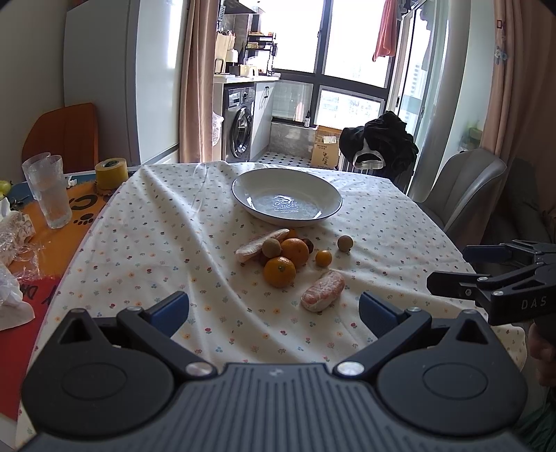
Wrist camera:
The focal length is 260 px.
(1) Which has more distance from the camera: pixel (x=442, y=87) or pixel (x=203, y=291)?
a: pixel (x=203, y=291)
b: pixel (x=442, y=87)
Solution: b: pixel (x=442, y=87)
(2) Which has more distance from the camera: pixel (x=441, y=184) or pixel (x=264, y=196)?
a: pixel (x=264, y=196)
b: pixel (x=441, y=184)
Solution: b: pixel (x=441, y=184)
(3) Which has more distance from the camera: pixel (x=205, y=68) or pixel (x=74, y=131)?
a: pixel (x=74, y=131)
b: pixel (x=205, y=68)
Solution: b: pixel (x=205, y=68)
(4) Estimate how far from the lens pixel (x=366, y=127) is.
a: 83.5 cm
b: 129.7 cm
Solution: b: 129.7 cm
